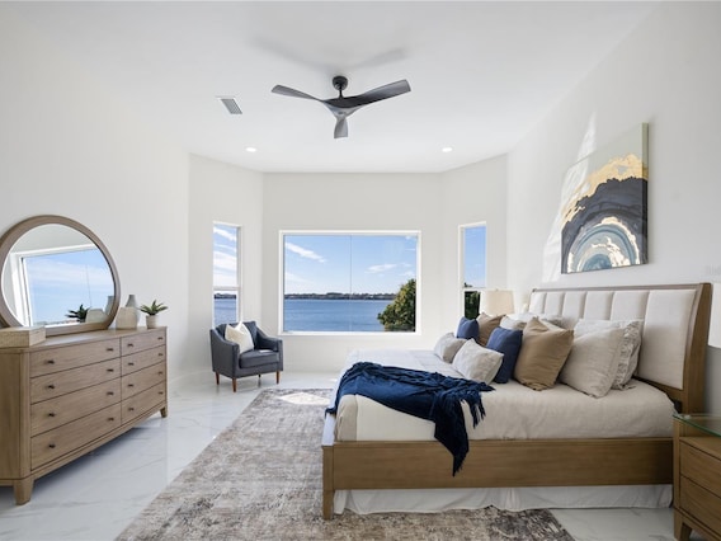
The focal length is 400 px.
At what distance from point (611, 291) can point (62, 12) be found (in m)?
4.20

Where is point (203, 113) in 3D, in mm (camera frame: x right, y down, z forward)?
(-1595, -1590, 3986)

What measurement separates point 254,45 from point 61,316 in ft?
8.31

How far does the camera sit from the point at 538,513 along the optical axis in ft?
7.46

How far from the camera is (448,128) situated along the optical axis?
4.41 metres

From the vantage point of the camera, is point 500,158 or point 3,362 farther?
point 500,158

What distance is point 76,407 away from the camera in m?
2.60

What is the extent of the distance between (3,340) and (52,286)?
77cm

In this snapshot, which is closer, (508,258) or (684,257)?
(684,257)

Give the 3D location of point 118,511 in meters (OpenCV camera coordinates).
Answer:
(-1.38, 1.37, 2.22)

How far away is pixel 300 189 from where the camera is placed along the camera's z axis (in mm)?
6028

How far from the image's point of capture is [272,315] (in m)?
5.98

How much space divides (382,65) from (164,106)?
85.9 inches

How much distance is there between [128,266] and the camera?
3.93 meters

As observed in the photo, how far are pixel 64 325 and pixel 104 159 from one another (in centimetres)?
156

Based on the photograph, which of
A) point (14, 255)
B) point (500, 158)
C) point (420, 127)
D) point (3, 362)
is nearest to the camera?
point (3, 362)

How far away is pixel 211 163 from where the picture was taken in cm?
545

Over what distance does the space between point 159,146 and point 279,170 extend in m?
1.81

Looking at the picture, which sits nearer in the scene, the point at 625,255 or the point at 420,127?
the point at 625,255

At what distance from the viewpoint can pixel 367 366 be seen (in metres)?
2.99

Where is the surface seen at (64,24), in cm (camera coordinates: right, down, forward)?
(-203, -168, 264)

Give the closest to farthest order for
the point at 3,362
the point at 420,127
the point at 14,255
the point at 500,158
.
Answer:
the point at 3,362, the point at 14,255, the point at 420,127, the point at 500,158

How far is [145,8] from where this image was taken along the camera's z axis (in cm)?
249
